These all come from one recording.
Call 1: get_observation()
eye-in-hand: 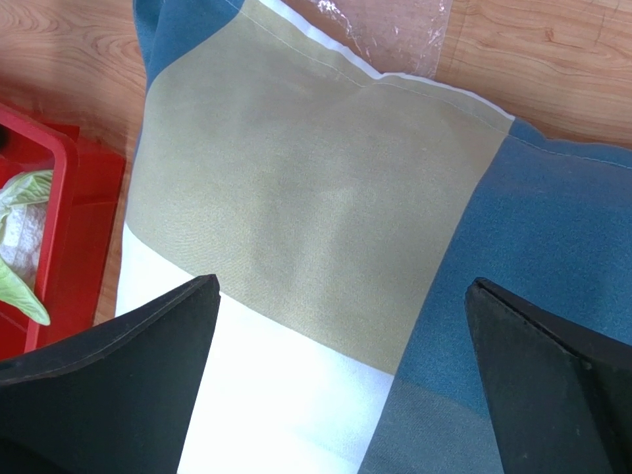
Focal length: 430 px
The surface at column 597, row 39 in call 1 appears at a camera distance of twenty-six centimetres.
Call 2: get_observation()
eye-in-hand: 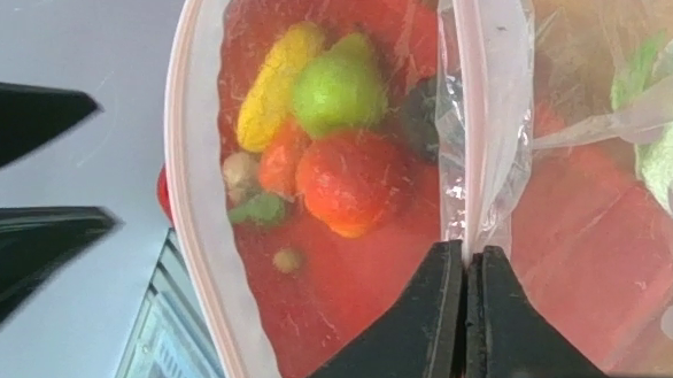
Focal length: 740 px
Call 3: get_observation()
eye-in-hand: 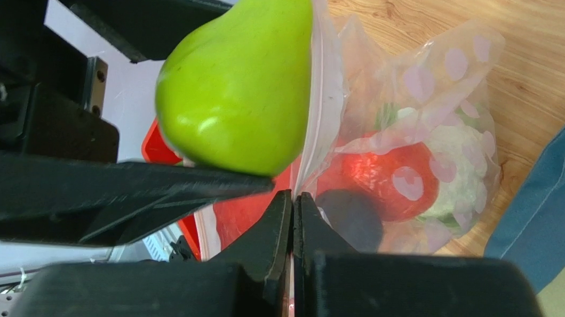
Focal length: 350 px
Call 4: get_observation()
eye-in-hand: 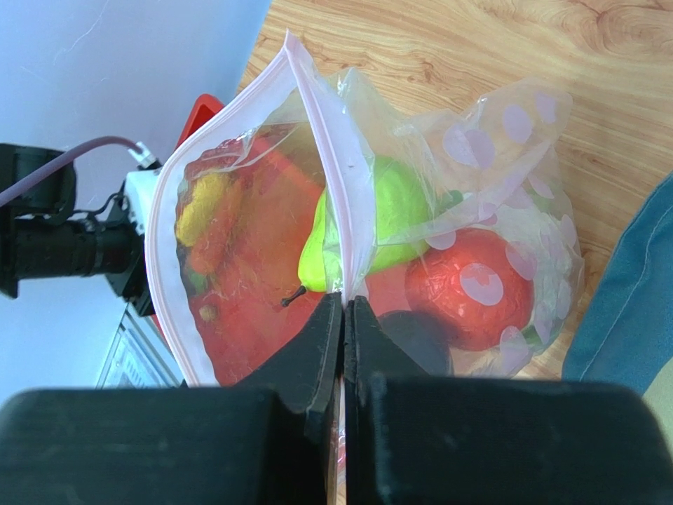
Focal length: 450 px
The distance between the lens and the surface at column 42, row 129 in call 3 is thirteen centimetres.
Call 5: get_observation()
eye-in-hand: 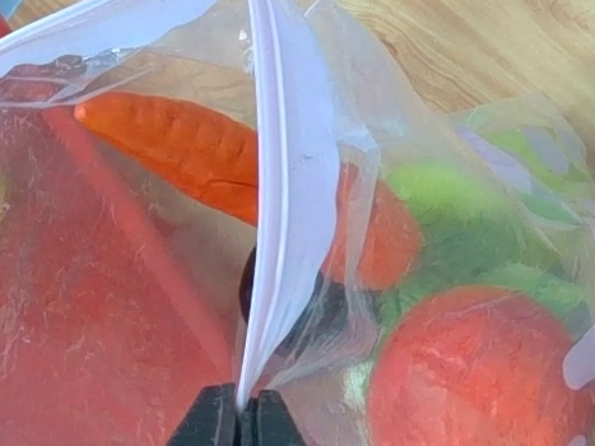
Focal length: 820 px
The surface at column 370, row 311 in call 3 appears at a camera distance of three centimetres.
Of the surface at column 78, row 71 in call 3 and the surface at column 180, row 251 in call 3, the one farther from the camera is the surface at column 180, row 251 in call 3.
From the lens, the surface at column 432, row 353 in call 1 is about seventeen centimetres away.
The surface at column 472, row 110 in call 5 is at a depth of forty-six centimetres.
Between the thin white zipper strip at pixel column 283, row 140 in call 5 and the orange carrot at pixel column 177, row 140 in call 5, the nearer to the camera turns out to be the thin white zipper strip.
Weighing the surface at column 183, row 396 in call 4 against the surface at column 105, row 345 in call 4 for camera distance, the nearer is the surface at column 183, row 396 in call 4.
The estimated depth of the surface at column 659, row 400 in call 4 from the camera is twenty-three centimetres.
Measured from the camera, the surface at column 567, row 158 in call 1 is twenty-one centimetres away.
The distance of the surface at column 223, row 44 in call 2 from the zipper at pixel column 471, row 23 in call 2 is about seven centimetres.
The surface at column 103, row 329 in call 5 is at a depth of eighteen centimetres.
